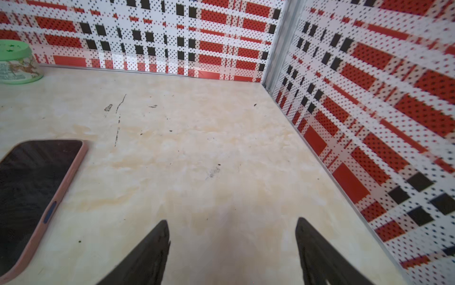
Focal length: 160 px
Horizontal alignment with the phone located at (51, 154) requires moving which way, left or right? Tell me briefly.
Answer:
Looks like left.
How close are the fingertips to the pink case located at (40, 228), distance-wise in inches? Tell me briefly.
Answer:
I'd put it at 8 inches.
what depth is the phone located at (51, 154) at
Answer in inches. Tell me briefly.
Answer:
Looks like 8 inches.
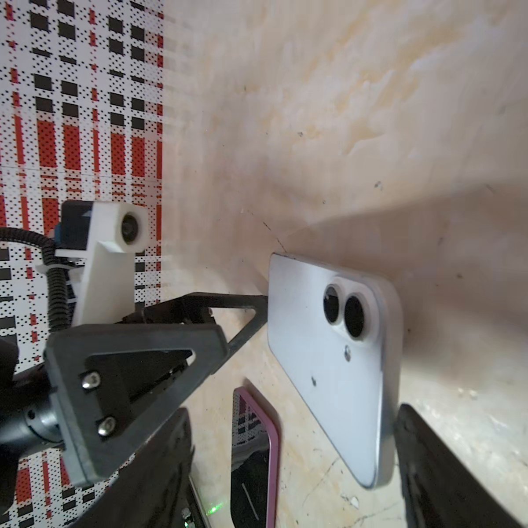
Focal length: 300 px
Horizontal alignment with the phone located at (251, 493) requires moving which way, left or right? Tell me briefly.
Answer:
Looks like left.
what depth is the phone located at (251, 493) at
Answer in inches. Tell me briefly.
Answer:
Looks like 10 inches.
